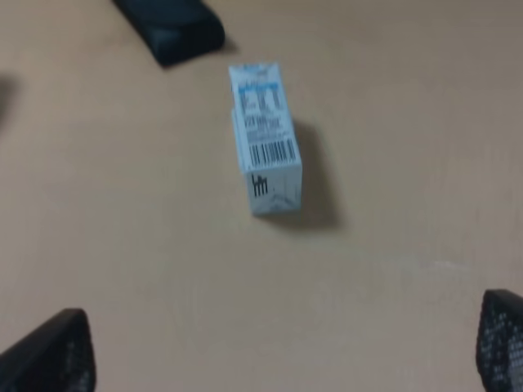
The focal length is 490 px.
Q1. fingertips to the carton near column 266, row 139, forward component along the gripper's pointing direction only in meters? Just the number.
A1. 0.260

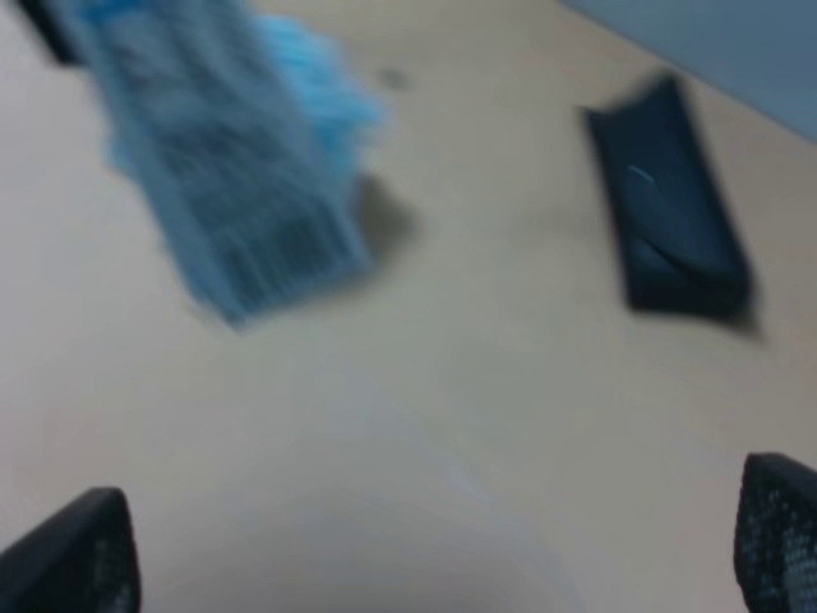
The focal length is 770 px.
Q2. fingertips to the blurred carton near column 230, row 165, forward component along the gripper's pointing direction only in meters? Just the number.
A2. 0.070

